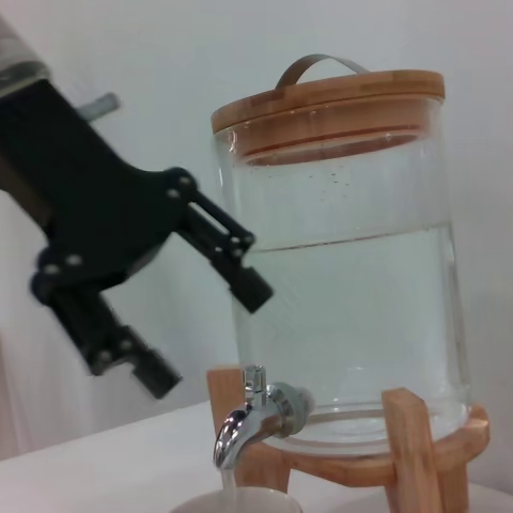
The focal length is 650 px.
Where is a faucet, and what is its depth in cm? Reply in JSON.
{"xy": [248, 419], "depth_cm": 38.6}
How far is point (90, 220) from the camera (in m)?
0.295
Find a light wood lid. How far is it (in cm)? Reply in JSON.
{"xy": [330, 107], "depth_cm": 37.2}
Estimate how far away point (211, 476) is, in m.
0.672
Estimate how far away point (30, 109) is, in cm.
29.3
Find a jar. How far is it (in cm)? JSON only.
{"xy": [350, 277], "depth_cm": 38.6}
